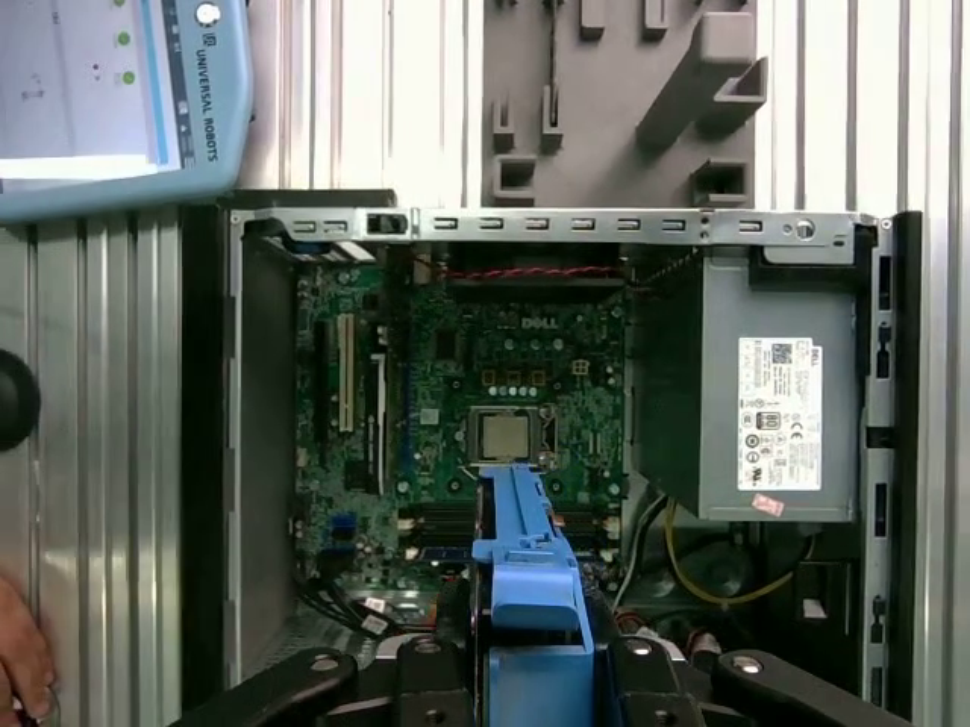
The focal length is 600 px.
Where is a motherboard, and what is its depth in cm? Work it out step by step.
Location: (429, 385)
Opposite edges: (298, 427), (624, 430)
Apparent size = √((624 − 298)² + (430 − 427)²) = 326 px
Physical size ≈ 24.2 cm
Depth = focal length × physical size / apparent size = 600 × 24.2 / 326 = 44.5 cm
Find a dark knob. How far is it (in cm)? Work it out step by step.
Location: (18, 385)
Opposite edges: (20, 359), (20, 443)
Apparent size = 443 − 359 = 84 px
Physical size ≈ 6.5 cm
Depth = focal length × physical size / apparent size = 600 × 6.5 / 84 = 46.4 cm
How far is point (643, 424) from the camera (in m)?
0.426
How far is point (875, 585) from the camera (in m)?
0.294
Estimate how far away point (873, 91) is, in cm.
45.4
